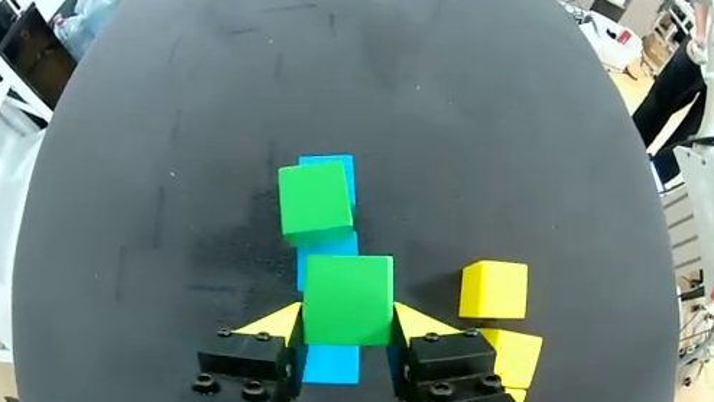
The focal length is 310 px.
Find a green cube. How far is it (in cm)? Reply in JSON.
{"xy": [347, 287], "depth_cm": 10.1}
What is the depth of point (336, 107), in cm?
22.0
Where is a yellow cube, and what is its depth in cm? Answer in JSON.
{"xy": [495, 287], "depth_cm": 14.1}
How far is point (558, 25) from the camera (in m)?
0.282
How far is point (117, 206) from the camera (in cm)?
19.0
